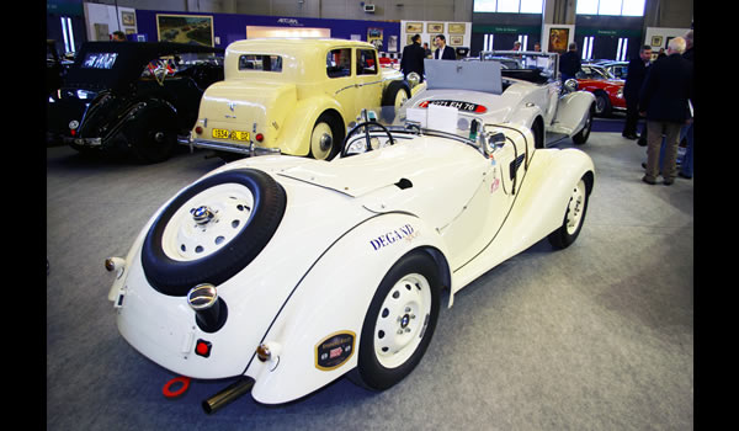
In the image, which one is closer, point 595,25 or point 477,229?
point 477,229

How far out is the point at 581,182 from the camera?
3.68 meters

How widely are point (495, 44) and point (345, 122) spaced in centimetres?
1809

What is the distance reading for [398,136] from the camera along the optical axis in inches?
123

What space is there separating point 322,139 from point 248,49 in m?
1.64

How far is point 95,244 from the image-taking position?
12.6 ft

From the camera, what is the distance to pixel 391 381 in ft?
6.82

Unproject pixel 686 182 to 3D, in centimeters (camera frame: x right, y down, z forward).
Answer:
(386, -40, 563)

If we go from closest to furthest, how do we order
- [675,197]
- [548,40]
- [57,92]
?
[675,197], [57,92], [548,40]

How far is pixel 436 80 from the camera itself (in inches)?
246

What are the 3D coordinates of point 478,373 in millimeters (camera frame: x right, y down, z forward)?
(537, 780, 2283)

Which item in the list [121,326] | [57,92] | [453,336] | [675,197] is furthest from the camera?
[57,92]

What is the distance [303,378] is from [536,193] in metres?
2.24

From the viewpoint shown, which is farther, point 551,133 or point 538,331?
point 551,133

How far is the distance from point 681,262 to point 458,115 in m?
2.06

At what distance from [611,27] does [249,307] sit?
25.0 meters

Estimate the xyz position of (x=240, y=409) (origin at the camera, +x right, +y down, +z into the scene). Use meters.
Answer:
(-0.57, 0.86, 2.05)

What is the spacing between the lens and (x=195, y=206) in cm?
215

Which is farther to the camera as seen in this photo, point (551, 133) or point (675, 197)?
point (551, 133)

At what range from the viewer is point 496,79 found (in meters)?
5.80

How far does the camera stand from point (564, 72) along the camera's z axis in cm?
1030

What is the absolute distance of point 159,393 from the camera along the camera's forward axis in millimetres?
2139

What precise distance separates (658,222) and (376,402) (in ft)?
11.9
